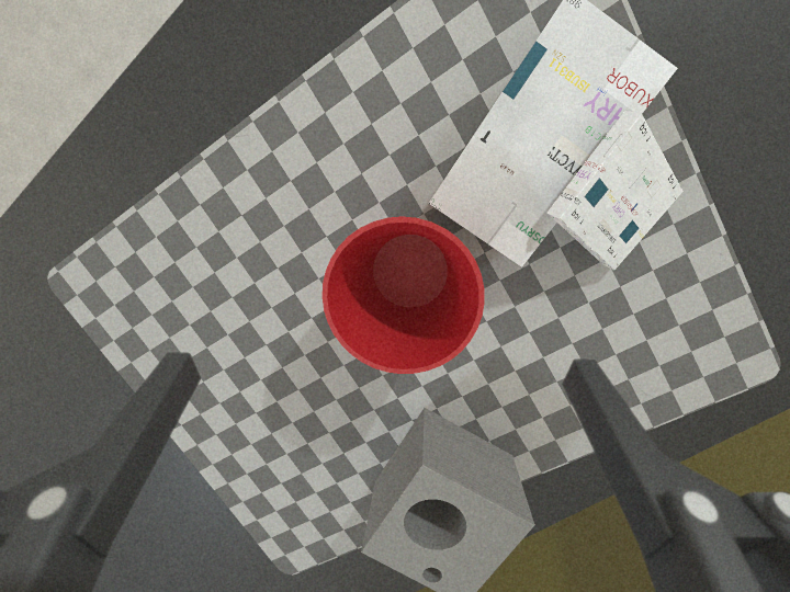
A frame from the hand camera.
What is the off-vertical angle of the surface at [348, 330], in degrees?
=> 9 degrees.
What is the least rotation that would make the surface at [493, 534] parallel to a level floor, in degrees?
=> 0 degrees.
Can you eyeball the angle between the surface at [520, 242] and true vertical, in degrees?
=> 90 degrees.
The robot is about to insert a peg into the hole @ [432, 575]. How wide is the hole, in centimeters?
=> 1.5 cm.
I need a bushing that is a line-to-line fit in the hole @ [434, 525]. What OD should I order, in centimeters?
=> 4.5 cm.
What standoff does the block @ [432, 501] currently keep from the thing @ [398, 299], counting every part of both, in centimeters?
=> 7.8 cm.
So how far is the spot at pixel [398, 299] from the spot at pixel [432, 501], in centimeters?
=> 17.5 cm.
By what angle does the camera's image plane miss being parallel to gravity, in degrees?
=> 74 degrees.
